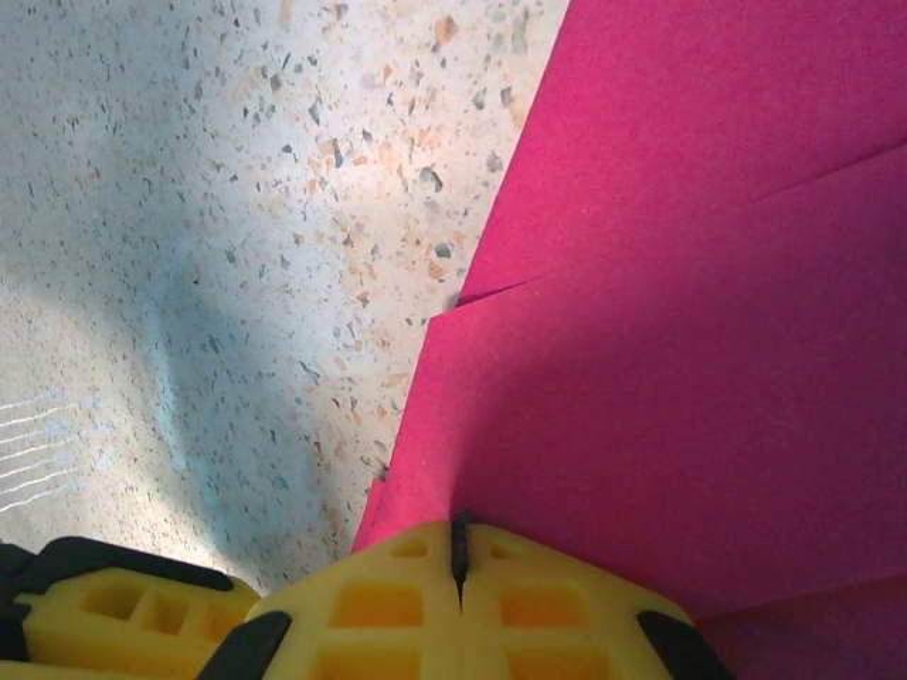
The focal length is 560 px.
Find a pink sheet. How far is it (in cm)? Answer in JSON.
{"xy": [682, 109], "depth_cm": 5.6}
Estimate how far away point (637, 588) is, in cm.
6.8
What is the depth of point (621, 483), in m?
0.070
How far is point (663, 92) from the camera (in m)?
0.057
